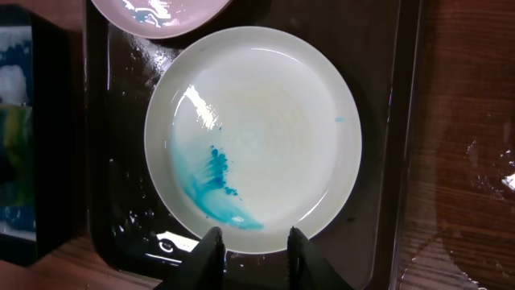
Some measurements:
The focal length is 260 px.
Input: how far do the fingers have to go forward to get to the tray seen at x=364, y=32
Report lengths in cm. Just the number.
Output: 14.8
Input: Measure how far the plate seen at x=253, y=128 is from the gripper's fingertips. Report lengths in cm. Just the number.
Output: 14.2
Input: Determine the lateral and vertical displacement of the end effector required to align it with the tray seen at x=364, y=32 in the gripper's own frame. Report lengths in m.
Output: 0.084 right, 0.066 up
